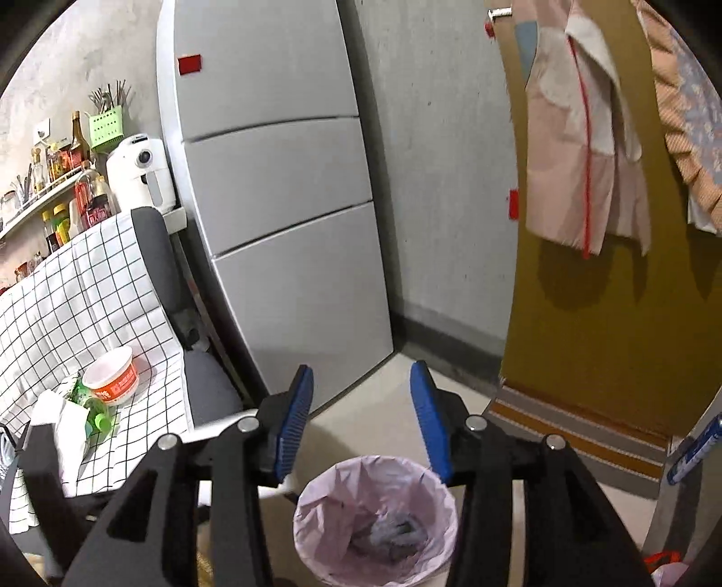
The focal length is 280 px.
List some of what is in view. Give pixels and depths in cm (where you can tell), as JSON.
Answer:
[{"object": "checked tablecloth", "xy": [67, 294]}, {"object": "grey chair", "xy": [202, 384], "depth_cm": 38.8}, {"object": "orange paper cup", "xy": [112, 377]}, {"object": "yellow door", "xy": [585, 339], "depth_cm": 50.1}, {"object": "green bottle", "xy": [92, 406]}, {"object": "grey fridge", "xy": [280, 202], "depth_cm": 59.3}]

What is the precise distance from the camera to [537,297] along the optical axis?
55.5 centimetres

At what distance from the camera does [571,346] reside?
54.4cm

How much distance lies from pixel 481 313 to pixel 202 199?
783mm

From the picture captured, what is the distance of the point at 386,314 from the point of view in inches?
37.75

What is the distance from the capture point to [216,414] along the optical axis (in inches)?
12.94

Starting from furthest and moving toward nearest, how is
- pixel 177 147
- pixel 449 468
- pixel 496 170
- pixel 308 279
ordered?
pixel 308 279
pixel 496 170
pixel 177 147
pixel 449 468

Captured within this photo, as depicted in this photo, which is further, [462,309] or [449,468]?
[462,309]

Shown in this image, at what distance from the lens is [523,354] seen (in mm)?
666

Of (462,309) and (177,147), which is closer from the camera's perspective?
(177,147)

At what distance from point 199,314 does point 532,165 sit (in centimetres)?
82.6

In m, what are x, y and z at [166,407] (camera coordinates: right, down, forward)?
(-0.312, 0.167, 0.348)

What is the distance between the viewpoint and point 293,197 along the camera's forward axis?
612mm

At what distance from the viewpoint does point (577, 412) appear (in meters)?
0.61

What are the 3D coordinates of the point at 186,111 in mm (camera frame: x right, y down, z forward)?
(-345, -385, 373)

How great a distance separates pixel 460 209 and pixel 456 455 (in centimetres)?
72.1

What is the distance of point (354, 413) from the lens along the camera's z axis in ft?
2.79

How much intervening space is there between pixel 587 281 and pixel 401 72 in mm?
716
